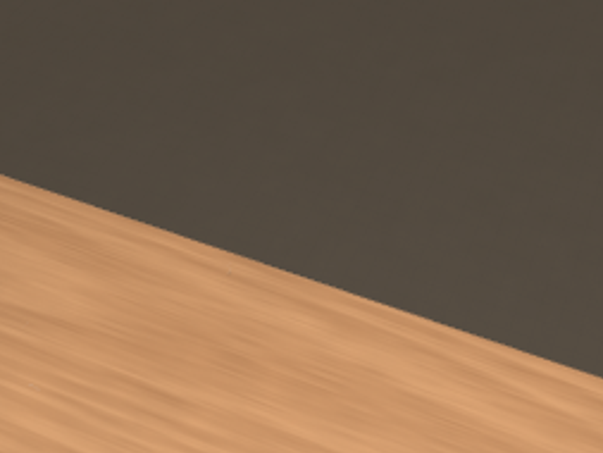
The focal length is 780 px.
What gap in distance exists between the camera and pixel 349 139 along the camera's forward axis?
1.39 meters

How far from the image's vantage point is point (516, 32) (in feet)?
5.03

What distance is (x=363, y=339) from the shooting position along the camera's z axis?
1.406ft

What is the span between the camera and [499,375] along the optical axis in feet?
1.35

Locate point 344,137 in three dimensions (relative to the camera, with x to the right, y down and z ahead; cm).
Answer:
(7.9, -15.7, 139.2)

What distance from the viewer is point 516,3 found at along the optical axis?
1.58 m

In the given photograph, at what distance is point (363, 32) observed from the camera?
5.092ft

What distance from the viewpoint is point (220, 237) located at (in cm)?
127.8

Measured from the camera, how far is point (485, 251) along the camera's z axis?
4.040 feet

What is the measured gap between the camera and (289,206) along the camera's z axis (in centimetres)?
130.8
